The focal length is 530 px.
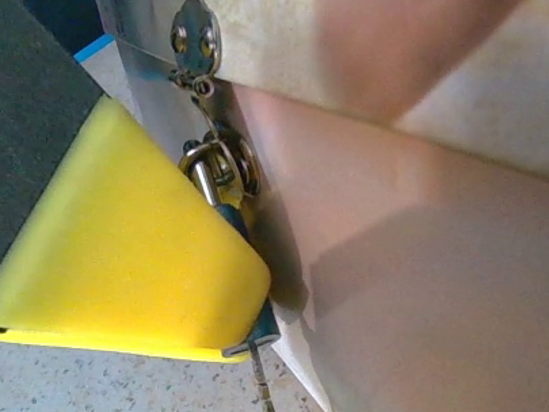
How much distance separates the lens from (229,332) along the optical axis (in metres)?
0.084

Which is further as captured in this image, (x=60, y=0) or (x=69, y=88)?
(x=60, y=0)

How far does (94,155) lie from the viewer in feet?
0.241

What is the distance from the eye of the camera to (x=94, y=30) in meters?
0.695

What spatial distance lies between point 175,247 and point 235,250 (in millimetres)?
10

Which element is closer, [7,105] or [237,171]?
[7,105]

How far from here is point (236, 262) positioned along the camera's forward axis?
8.4cm

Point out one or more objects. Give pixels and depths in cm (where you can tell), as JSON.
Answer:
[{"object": "padlock", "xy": [263, 327], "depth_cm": 8.8}, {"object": "thin grey key", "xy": [263, 386]}]

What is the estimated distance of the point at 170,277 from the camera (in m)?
0.078

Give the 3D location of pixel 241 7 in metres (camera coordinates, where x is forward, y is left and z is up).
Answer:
(0.077, 0.005, 0.028)

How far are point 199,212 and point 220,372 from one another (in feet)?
0.515

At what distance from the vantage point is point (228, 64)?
0.086m

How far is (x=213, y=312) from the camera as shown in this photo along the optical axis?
8.2 cm

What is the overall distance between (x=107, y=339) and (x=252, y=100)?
0.043 metres

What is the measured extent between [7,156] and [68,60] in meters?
0.016

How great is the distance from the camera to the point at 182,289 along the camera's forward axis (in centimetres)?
7.9

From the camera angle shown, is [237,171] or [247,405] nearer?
[237,171]

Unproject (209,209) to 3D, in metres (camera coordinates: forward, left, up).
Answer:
(0.082, 0.010, -0.001)
